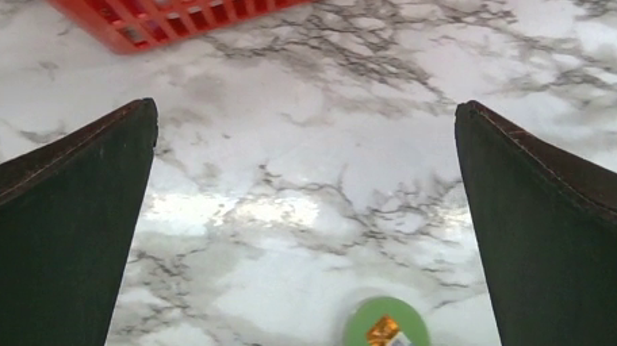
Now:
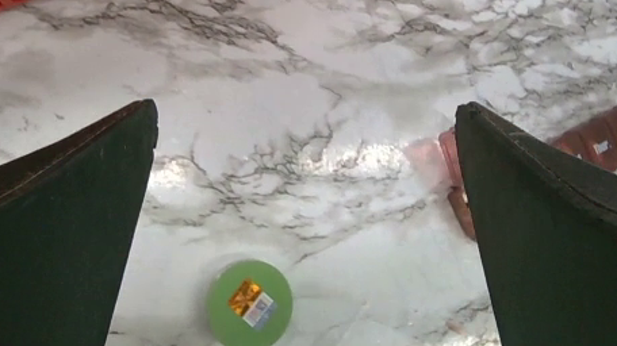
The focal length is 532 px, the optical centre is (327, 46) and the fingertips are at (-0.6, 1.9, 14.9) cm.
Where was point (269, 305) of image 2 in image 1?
out of view
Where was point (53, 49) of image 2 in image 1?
[225, 75]
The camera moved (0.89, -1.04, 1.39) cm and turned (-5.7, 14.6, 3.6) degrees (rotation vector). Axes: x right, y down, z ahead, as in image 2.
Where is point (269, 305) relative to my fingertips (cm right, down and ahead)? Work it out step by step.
Match in image 1: out of view, so can't triangulate
Depth by eye: about 30.8 cm
Right of the camera = (x - centre x) * depth / focal length = (269 - 327) * 30.8 / 532 = -3.4 cm
Down from the camera = (y - centre y) * depth / focal length = (305 - 46) * 30.8 / 532 = 15.0 cm
From the fingertips = (right, down, depth) - fingertips = (-3.4, 15.0, 30.8) - (-0.6, 1.9, 14.9) = (-2.8, 13.1, 15.9) cm
Between the fingers? no
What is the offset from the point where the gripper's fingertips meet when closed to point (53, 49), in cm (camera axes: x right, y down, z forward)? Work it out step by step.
Match in image 1: (225, 75)
Lens distortion: small, but the point shifts too little to triangulate reliably
Depth by eye: about 33.8 cm
Right of the camera: about -17.6 cm
Down from the camera: about 0.2 cm
From the fingertips = (right, down, depth) - fingertips = (-17.6, 0.2, 33.8) - (-0.6, 1.9, 14.9) = (-17.0, -1.7, 18.9) cm
Between the fingers? no
